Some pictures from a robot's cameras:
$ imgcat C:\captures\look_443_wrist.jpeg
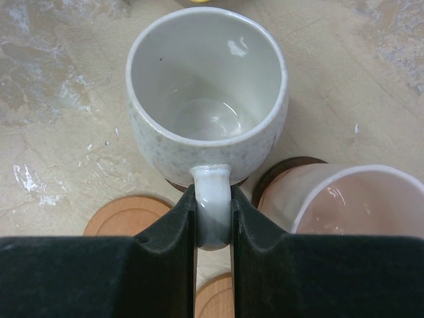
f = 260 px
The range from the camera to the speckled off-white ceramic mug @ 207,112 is 18 centimeters.
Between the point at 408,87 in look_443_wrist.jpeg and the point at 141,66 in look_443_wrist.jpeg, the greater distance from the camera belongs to the point at 408,87 in look_443_wrist.jpeg.
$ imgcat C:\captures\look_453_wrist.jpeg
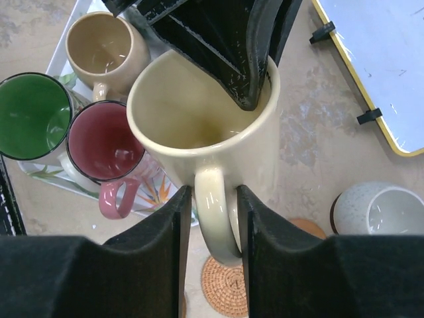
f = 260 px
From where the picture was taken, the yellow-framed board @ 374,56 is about 37 centimeters away.
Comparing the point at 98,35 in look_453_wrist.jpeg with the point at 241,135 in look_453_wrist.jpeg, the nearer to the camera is the point at 241,135 in look_453_wrist.jpeg.
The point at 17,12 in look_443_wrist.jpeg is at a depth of 21 centimeters.
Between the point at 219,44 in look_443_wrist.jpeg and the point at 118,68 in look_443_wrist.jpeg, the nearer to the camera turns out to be the point at 219,44 in look_443_wrist.jpeg.
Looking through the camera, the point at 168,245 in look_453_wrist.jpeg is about 7 centimeters away.
